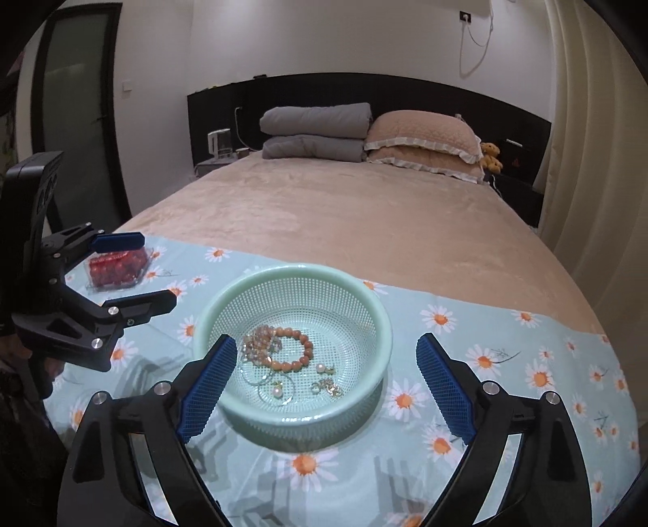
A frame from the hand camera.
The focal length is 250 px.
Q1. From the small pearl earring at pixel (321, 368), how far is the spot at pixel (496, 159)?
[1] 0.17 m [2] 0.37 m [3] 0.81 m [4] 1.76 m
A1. [4]

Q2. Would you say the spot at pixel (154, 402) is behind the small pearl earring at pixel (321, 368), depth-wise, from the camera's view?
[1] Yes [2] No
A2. [2]

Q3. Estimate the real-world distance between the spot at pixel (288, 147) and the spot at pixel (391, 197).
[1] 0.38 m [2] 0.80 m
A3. [2]

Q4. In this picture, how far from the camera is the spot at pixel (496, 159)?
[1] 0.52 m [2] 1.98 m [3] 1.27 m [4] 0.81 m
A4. [3]

